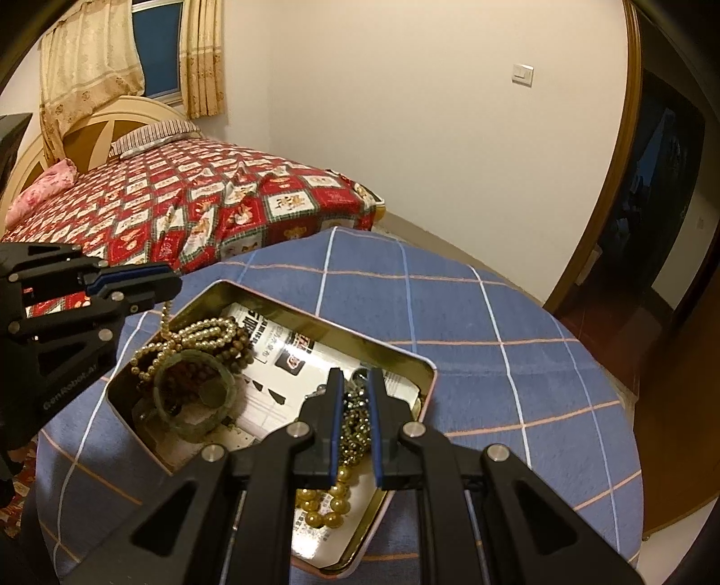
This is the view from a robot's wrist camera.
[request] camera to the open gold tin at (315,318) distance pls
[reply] Close to 20.3 cm.
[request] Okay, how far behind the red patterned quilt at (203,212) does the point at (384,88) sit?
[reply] 71.5 cm more distance.
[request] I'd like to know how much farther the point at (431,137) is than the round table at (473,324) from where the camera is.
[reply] Just about 85.7 cm.
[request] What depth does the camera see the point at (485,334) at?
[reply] Maybe 25.4 cm.
